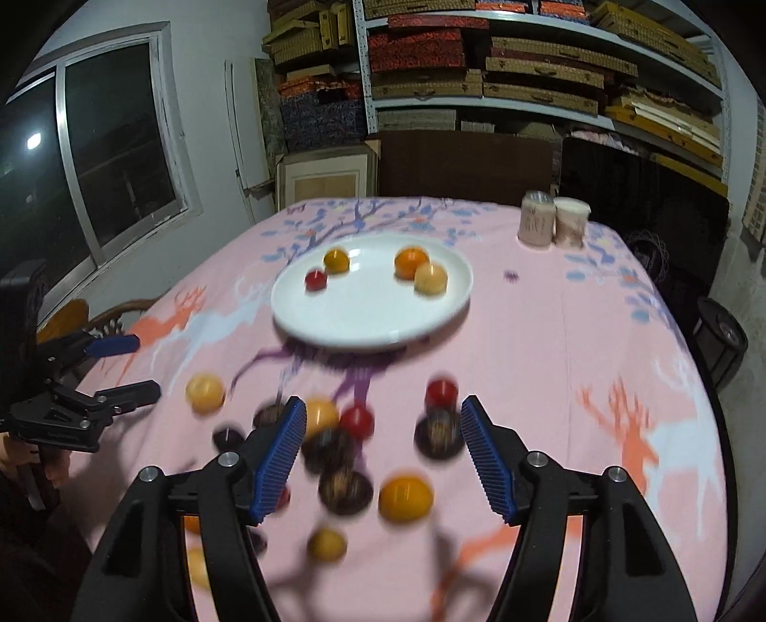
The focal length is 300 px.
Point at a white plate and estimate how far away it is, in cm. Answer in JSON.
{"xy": [334, 326], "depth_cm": 34.4}
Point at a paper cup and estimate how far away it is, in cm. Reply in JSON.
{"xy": [571, 223], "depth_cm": 42.6}
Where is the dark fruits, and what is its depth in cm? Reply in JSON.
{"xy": [440, 436], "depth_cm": 21.2}
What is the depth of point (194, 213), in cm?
120.7
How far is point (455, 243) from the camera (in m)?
0.495
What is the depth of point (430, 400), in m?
0.244
